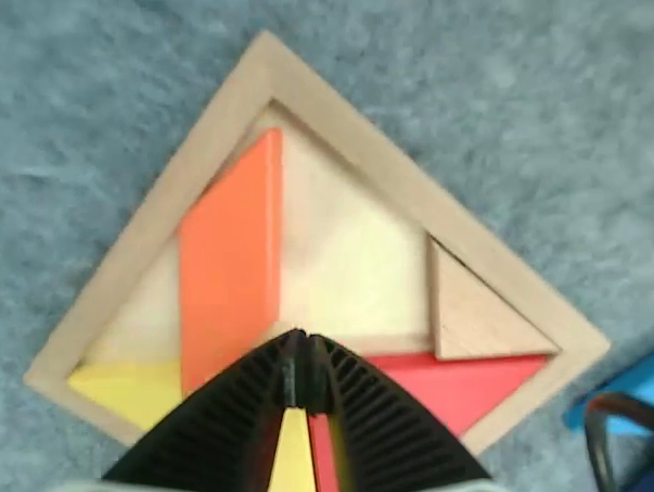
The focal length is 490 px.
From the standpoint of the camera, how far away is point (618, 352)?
14.3 centimetres

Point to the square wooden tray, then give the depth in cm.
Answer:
[413, 199], 12.2 cm

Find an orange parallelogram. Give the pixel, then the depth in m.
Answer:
(232, 263), 0.129 m

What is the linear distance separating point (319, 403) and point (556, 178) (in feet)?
0.27

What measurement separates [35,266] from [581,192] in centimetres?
15.0

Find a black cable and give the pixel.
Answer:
[604,446]

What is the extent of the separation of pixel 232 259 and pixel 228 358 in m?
0.03

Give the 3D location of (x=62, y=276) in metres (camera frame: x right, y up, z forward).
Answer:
(-0.075, -0.009, 0.141)

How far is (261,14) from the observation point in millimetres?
114

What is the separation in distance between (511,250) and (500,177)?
21mm

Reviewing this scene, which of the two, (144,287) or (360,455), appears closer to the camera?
(360,455)

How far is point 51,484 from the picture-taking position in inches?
6.67

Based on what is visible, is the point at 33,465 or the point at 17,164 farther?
the point at 33,465

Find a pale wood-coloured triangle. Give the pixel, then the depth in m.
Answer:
(474,316), 0.131 m

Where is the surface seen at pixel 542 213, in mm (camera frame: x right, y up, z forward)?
(57, 9, 129)

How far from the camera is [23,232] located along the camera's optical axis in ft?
0.45

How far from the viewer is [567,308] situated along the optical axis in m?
0.13

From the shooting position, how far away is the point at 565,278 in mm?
135

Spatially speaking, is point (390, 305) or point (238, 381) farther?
point (390, 305)

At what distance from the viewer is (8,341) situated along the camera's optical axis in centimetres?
15.0

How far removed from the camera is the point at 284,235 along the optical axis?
0.13 metres
